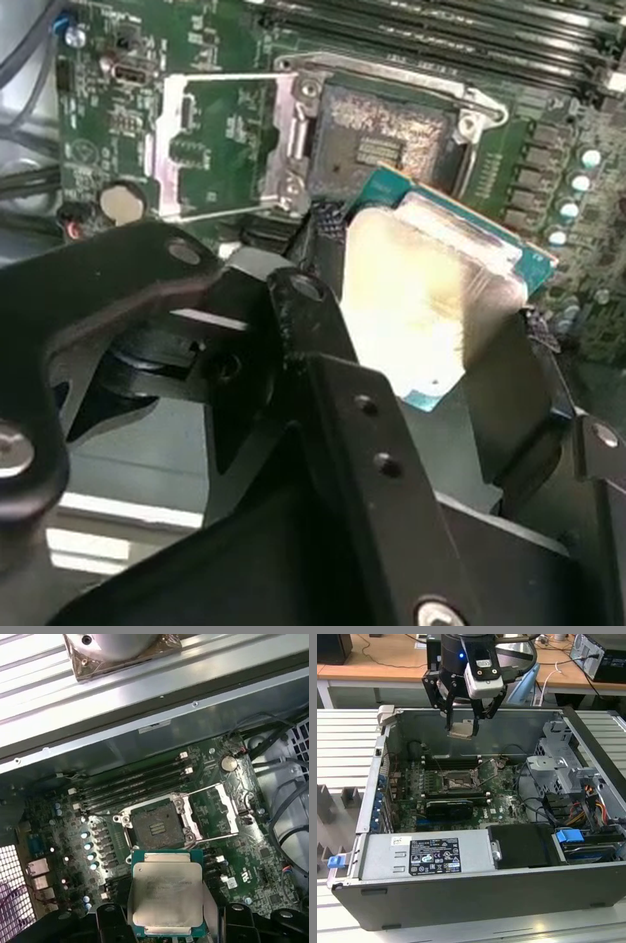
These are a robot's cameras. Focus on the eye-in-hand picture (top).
the cpu located at x=429, y=305 depth estimate: 14.8 centimetres
excess range of the spot at pixel x=153, y=95 relative to the spot at pixel x=221, y=524: 23.7 centimetres
the spot at pixel x=508, y=49 depth: 27.9 centimetres
proximity winner the spot at pixel x=166, y=440 vs the spot at pixel x=505, y=334: The spot at pixel x=505, y=334
the spot at pixel x=155, y=492 depth from viewpoint: 24.4 centimetres
